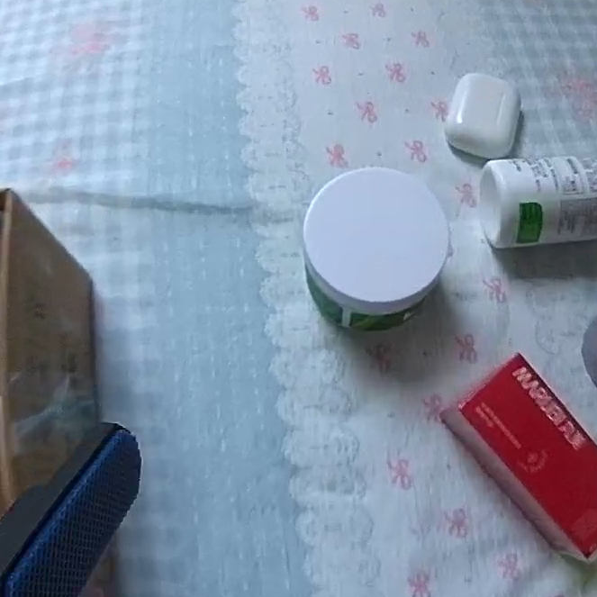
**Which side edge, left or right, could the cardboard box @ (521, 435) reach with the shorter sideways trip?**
right

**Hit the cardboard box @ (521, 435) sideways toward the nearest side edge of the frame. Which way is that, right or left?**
right

